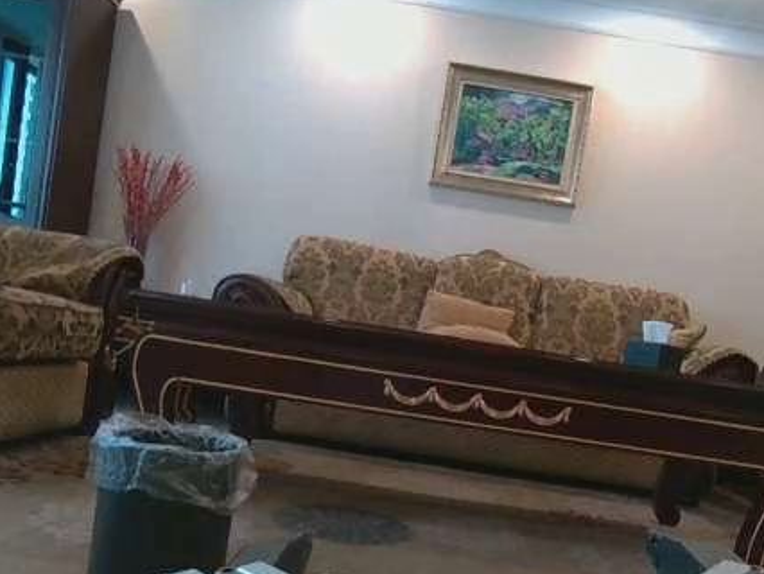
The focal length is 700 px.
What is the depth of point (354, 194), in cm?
379.9
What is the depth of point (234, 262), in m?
3.773
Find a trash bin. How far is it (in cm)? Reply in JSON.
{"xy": [171, 481], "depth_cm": 107.1}
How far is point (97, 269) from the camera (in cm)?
227.5
